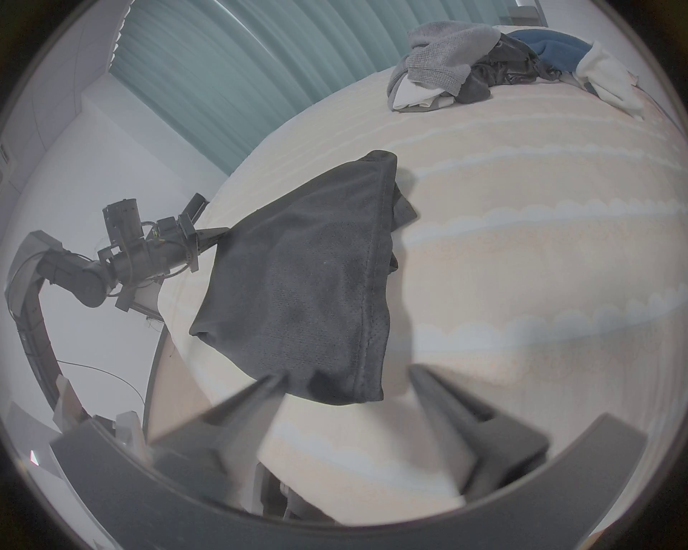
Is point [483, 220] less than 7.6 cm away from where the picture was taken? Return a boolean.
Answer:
false
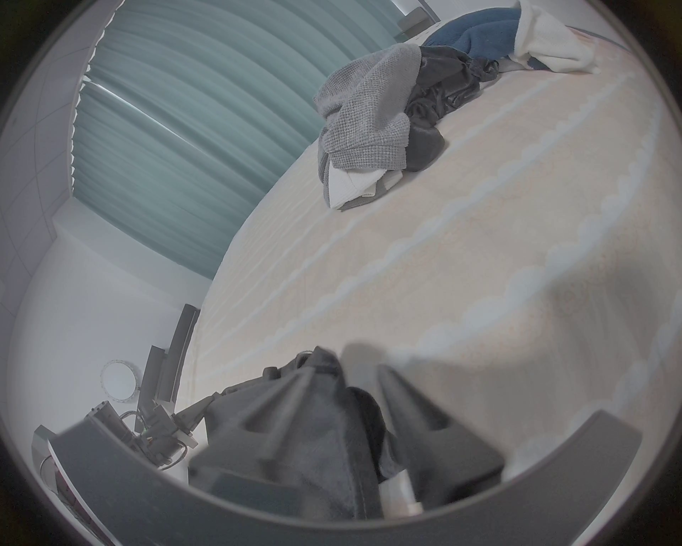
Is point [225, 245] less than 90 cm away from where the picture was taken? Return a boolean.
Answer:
false
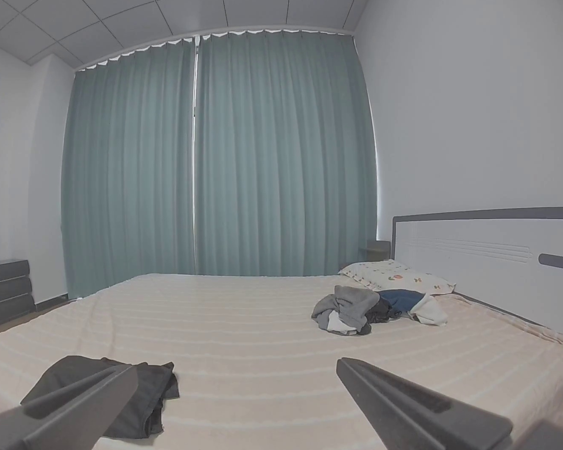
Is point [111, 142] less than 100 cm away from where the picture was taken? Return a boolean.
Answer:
false
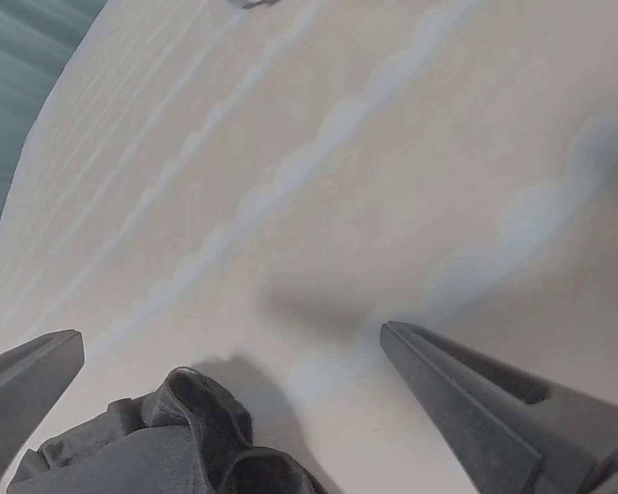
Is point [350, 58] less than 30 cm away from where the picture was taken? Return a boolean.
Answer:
true
